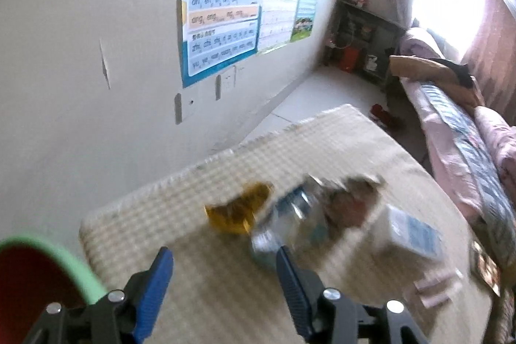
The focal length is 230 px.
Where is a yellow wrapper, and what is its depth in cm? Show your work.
Position in the image: (238, 209)
Endpoints: (212, 226), (266, 202)
Apparent span = √((266 - 212)² + (226 - 202)²) = 59 px
True span ≈ 5.8 cm
Depth = focal length × true span / apparent span = 230 × 5.8 / 59 = 22.6 cm
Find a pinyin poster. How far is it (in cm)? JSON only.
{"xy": [220, 18], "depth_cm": 46.3}
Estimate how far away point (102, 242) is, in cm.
21.1
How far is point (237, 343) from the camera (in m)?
0.165
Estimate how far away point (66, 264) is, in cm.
15.8
